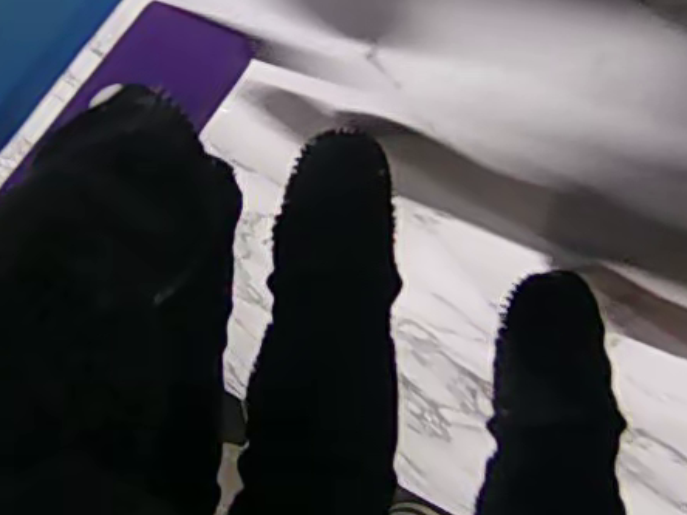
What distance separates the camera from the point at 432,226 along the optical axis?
0.534 feet

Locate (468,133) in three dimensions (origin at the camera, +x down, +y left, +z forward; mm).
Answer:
(-19, -18, 126)

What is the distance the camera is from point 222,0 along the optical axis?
0.417 feet

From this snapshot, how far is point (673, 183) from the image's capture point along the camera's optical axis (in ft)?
0.364

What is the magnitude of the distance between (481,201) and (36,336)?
9.1 centimetres

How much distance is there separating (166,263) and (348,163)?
0.046 meters

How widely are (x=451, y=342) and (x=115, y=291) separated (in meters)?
0.156

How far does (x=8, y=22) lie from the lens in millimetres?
104

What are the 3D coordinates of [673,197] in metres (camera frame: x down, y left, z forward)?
(-0.008, -0.043, 0.114)

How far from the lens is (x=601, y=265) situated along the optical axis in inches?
5.53

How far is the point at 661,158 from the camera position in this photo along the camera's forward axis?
0.108m

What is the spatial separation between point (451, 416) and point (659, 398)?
13.0 cm

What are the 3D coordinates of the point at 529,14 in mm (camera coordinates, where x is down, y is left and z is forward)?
(-28, -21, 96)

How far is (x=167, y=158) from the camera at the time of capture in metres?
0.087

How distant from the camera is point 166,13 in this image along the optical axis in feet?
0.433

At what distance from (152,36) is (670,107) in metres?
0.077

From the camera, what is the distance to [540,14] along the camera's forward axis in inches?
3.76

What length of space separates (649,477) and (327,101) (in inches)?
5.78
